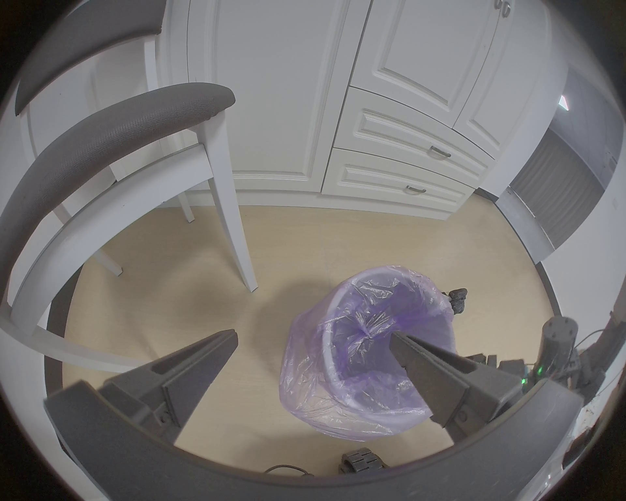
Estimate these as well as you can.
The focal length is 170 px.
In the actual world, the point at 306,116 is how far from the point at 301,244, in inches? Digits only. 15.3
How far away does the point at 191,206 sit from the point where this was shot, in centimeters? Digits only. 57.9
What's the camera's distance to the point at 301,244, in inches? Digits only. 22.4
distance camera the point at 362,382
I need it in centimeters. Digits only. 16.7
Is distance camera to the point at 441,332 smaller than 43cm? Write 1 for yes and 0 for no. 1
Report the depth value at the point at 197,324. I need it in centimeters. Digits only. 36.5
